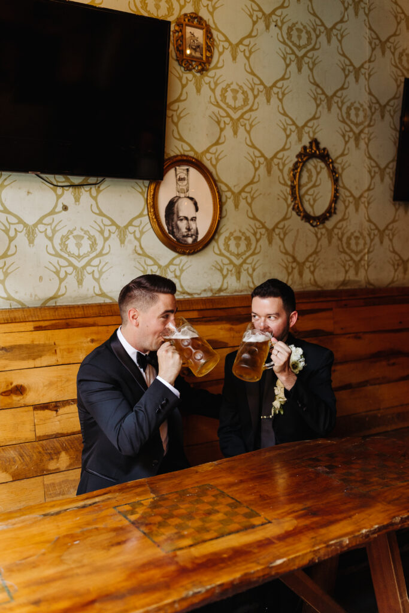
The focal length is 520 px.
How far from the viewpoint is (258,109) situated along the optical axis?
10.2ft

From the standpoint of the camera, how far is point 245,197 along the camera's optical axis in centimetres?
310

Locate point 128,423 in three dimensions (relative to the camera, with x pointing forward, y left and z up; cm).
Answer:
(185, 27, -42)

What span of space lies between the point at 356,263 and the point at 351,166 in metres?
0.66

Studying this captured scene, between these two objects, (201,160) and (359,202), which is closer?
(201,160)

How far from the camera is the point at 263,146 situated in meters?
3.14

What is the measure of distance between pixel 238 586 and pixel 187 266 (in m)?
1.97

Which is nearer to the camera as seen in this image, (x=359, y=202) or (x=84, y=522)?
(x=84, y=522)

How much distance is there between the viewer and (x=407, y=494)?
1.57m

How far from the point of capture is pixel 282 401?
2.30 m

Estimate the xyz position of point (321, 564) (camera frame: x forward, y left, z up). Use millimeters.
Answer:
(2262, -511, -1131)

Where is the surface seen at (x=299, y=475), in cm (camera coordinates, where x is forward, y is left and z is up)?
(173, -32, -57)

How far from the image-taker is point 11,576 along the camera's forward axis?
1.15 meters

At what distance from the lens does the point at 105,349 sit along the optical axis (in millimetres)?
2148

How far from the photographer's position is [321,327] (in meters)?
3.30

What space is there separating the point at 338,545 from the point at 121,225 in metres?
1.90

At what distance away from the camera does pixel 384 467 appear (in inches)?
70.9

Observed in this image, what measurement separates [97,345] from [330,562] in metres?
1.46

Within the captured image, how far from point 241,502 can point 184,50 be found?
7.74 feet

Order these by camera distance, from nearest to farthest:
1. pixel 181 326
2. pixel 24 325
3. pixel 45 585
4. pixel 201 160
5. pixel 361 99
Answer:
pixel 45 585 → pixel 181 326 → pixel 24 325 → pixel 201 160 → pixel 361 99

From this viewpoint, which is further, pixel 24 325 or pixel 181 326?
pixel 24 325

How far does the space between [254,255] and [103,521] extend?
2047 millimetres

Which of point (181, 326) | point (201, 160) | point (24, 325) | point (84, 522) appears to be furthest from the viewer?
point (201, 160)
